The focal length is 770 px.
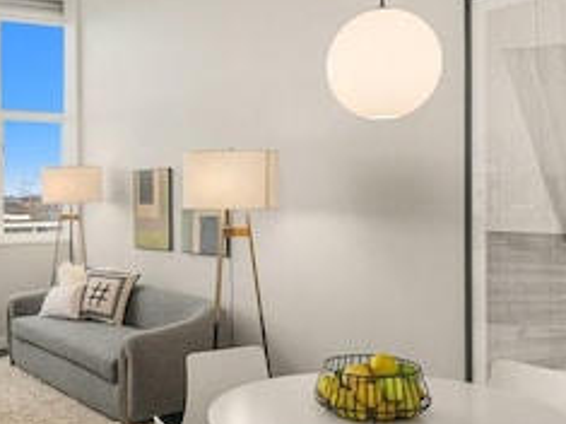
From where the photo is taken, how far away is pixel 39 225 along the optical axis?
284 inches

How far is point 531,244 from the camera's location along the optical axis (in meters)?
3.37

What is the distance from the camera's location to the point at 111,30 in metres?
6.60

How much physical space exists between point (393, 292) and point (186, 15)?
2.76 metres

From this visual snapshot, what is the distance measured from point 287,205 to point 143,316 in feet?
4.95

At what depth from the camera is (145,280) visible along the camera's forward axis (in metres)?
6.01

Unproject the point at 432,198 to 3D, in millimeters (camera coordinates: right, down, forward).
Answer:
(677, -51, 3811)

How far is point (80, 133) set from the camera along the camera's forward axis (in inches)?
279

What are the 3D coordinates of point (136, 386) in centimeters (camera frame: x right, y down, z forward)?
(-85, 100, 429)

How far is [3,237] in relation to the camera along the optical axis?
22.6 ft

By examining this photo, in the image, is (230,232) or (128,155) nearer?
(230,232)

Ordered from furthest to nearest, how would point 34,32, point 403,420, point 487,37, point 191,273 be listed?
point 34,32 > point 191,273 > point 487,37 > point 403,420

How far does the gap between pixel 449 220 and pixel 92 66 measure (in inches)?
167

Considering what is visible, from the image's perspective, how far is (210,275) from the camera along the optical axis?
5291 mm

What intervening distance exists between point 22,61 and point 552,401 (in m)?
5.93

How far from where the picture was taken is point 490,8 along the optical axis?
11.7 feet

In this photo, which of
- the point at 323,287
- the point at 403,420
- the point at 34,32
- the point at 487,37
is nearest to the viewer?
the point at 403,420

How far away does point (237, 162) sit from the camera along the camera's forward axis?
4.28 meters

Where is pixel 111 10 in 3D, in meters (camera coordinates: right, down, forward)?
(-1.48, -1.70, 6.60)

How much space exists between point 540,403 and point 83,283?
4018 millimetres

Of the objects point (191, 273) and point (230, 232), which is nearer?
point (230, 232)

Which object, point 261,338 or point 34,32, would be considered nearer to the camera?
point 261,338

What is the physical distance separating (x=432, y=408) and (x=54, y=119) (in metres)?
5.71
